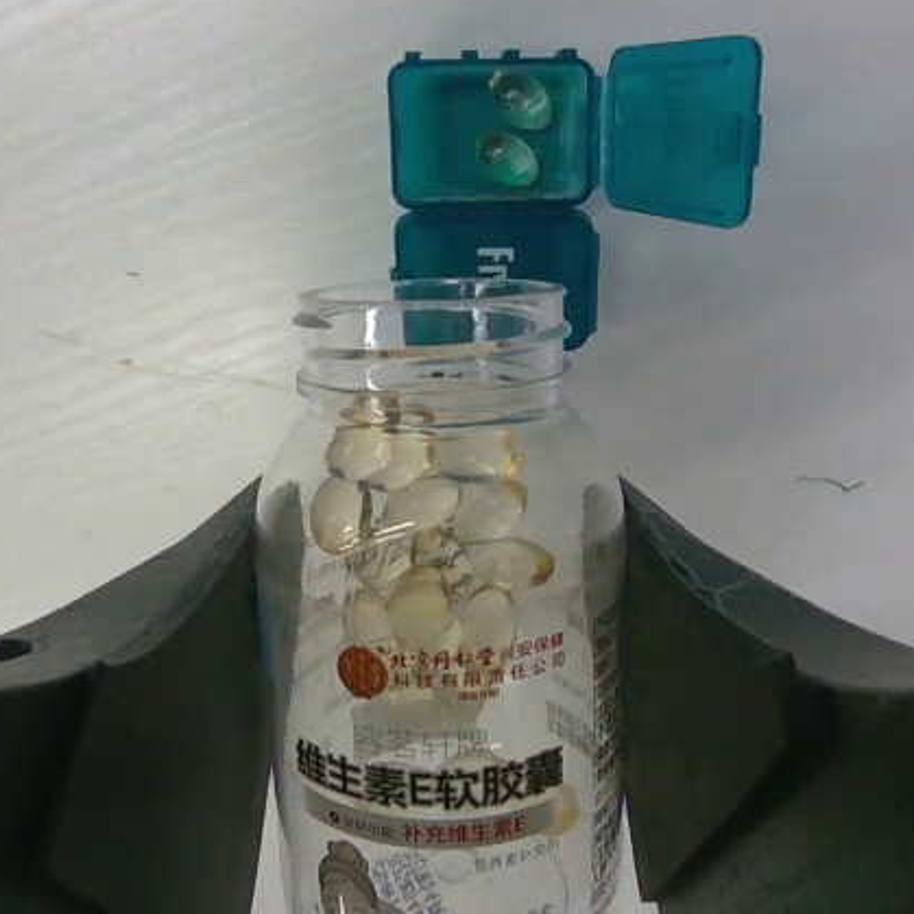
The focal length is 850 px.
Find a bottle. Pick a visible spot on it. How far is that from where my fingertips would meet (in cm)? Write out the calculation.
Where the fingertips would meet: pixel (447, 489), depth ~ 14.9 cm
Bottle: pixel (441, 555), depth ~ 10.1 cm
Forward = object depth - fingertip depth = 10.1 - 14.9 = -4.8 cm
Right of the fingertips ~ 0.0 cm
Down from the fingertips ~ 0.2 cm
Distance = sqrt(forward**2 + right**2 + down**2) = sqrt((-4.8)**2 + 0.0**2 + 0.2**2) = 4.8 cm
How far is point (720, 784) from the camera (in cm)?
7.8
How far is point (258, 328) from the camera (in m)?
0.191
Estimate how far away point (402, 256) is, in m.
0.168
